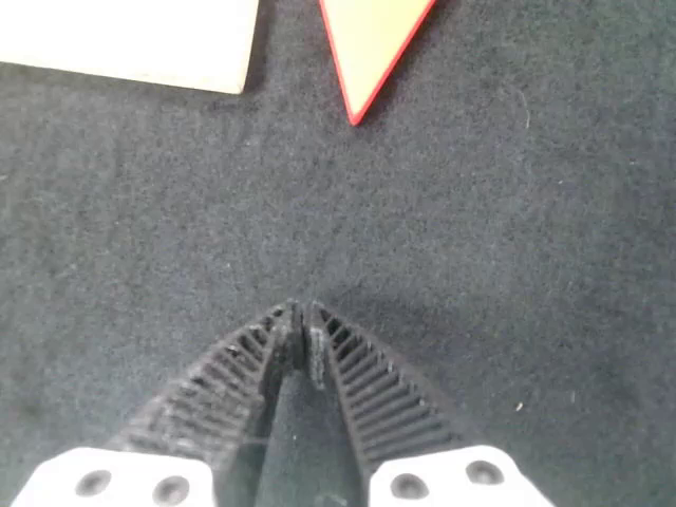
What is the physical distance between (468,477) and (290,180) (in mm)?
91

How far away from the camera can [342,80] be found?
13.6 centimetres

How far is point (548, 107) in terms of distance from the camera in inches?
5.56

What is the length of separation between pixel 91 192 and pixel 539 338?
0.133m

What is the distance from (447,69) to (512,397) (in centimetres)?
9.6

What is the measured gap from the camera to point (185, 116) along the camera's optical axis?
0.457 ft

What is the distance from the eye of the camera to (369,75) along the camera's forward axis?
0.134 meters

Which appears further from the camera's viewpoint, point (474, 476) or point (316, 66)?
point (316, 66)

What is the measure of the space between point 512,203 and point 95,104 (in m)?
0.124

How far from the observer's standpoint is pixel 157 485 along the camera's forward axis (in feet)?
0.232

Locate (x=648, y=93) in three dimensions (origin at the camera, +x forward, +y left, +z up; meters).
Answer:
(0.142, -0.093, 0.045)

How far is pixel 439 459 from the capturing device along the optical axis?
3.00 inches

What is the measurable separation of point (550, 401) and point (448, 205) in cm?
6.1

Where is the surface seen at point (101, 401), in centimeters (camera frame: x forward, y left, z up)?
(13.2, 6.3, -4.3)

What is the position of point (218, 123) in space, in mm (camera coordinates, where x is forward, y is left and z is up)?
(139, 33, 36)

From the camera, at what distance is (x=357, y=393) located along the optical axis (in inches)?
3.70

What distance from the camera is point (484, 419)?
5.24 inches

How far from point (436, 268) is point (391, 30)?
69 millimetres

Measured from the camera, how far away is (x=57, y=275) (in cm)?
13.5

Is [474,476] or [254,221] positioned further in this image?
[254,221]
